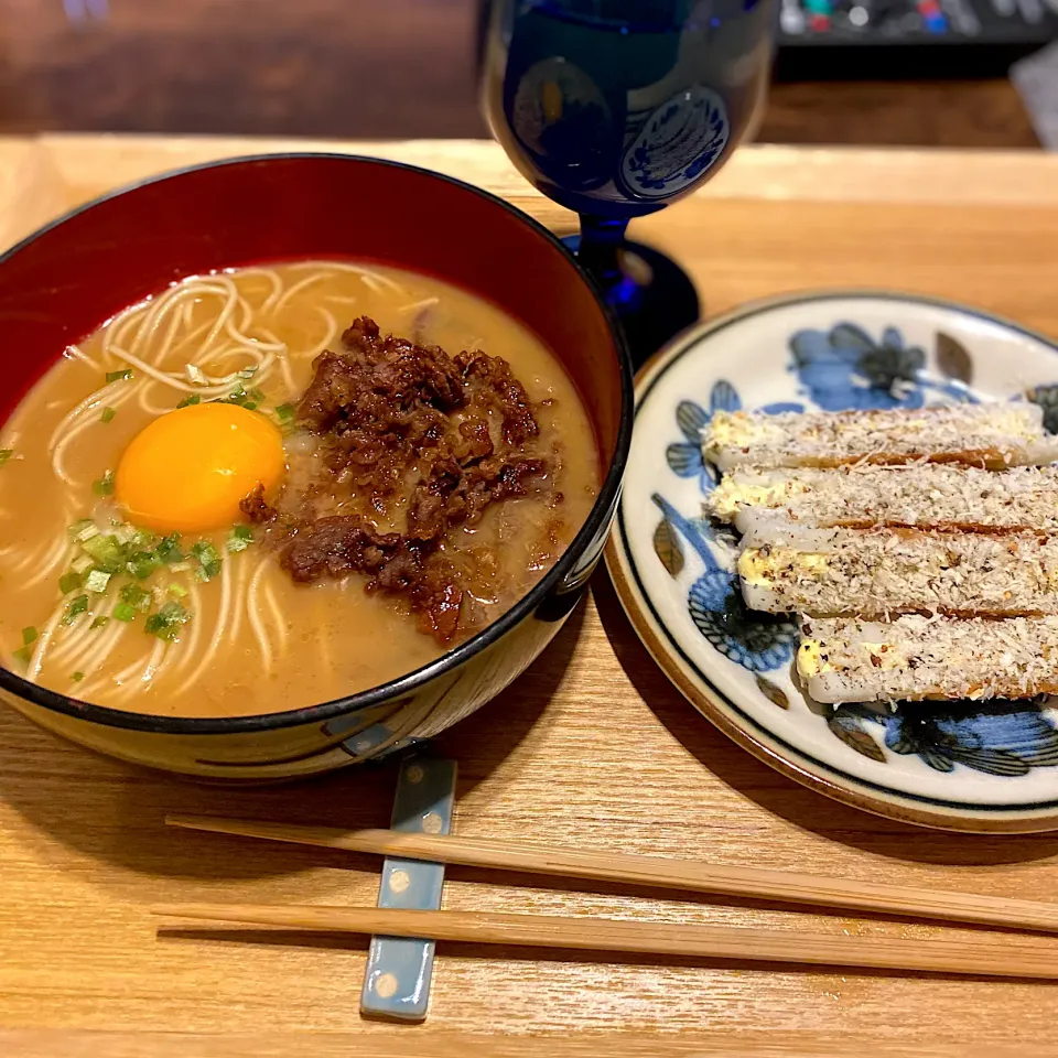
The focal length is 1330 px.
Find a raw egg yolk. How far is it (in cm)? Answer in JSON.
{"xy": [197, 467], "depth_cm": 32.7}
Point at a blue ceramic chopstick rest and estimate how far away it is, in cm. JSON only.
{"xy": [411, 892], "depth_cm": 29.1}
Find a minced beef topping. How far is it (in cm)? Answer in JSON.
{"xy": [405, 468], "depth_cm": 33.4}
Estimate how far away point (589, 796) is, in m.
0.310
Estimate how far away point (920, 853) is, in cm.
30.4
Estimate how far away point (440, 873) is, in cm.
29.4
